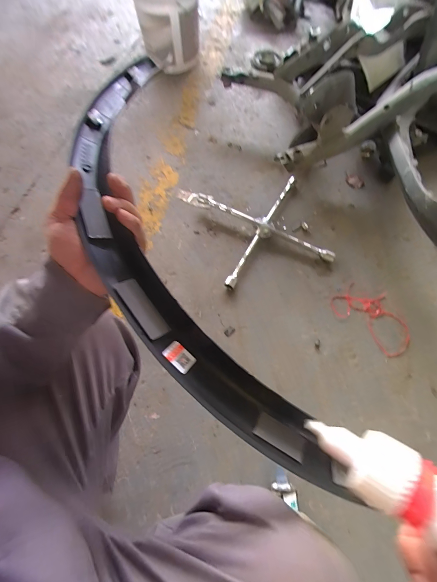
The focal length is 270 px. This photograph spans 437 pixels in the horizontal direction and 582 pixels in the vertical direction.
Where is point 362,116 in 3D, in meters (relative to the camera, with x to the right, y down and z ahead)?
(0.427, -0.521, 0.793)

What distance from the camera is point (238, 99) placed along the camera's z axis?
1075 mm

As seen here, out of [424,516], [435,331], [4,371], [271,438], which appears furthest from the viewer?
[435,331]

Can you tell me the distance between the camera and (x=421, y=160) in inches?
37.70

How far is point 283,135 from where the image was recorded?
38.94 inches

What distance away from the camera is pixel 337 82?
73.5 cm

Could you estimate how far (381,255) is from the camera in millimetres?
790

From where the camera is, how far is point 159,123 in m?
1.021

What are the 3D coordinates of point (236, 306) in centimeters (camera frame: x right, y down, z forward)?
(4.9, 4.3, 73.1)

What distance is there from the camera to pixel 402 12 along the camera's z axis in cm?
93.5

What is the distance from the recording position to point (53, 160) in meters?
0.906

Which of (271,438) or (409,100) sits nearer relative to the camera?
(271,438)

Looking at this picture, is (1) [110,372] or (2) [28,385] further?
(1) [110,372]

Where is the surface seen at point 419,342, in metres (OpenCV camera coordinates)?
(0.527, 0.136, 0.700)

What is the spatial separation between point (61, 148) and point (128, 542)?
1065 mm

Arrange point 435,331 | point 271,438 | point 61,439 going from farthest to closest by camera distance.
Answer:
1. point 435,331
2. point 61,439
3. point 271,438

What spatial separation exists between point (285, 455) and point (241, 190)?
2.670 ft

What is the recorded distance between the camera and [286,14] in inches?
51.92

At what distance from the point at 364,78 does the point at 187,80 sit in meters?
0.730

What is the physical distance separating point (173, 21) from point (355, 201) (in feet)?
3.454

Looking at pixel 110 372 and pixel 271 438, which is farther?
pixel 110 372

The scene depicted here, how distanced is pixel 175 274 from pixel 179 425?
0.387 meters

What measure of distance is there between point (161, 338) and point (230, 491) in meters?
0.194
